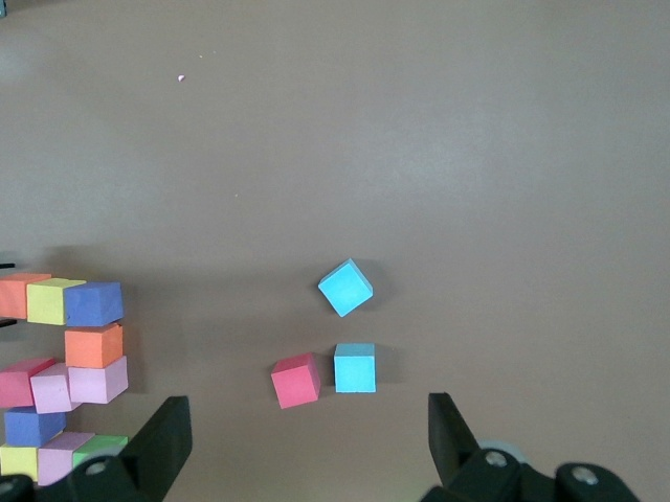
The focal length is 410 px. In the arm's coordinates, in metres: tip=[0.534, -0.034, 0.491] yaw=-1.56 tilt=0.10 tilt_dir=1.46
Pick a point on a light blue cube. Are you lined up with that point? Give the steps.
Light blue cube: pixel (345, 287)
Going straight down, the gripper lands at: (357, 257)
Offset right in the picture ≈ -0.014 m
Offset up in the picture ≈ -0.037 m
Picture right, in the arm's axes = (cos(yaw), sin(yaw)) = (cos(-1.56), sin(-1.56)) = (0.011, -1.000)
Picture up, in the arm's axes = (-sin(yaw), cos(yaw)) = (1.000, 0.011)
Move = offset right × picture right + offset up × picture up = -0.014 × (0.011, -1.000) + (-0.037) × (1.000, 0.011) = (-0.037, 0.014) m
Goal = tip + move = (0.534, -0.034) + (-0.037, 0.014) = (0.497, -0.020) m
Length of the move = √((-0.037)² + 0.014²) = 0.040 m
Lined up (within 0.02 m)? 0.040 ≥ 0.02, so no
